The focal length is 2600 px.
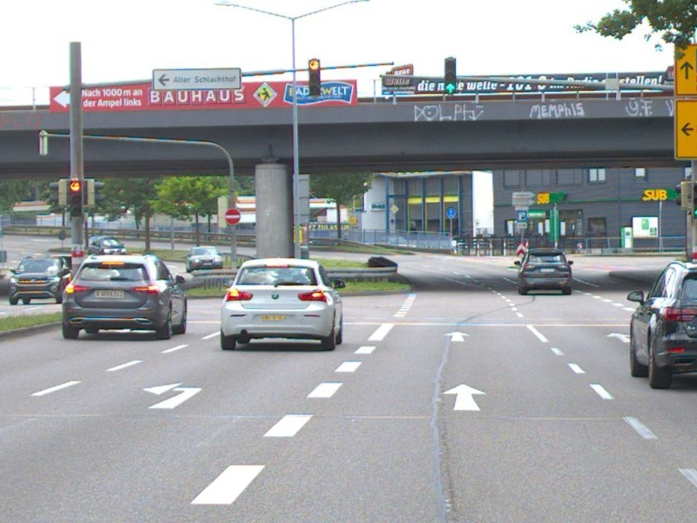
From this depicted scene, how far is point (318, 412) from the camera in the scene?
80.2 ft

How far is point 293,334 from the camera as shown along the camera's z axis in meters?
40.4

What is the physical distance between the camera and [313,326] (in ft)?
131

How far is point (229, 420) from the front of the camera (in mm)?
23213

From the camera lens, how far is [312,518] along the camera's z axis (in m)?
14.9

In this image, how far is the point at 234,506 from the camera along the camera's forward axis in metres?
15.5

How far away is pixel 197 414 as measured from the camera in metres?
24.2

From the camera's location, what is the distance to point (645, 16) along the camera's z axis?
1746 inches

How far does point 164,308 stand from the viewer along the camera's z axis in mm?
43920
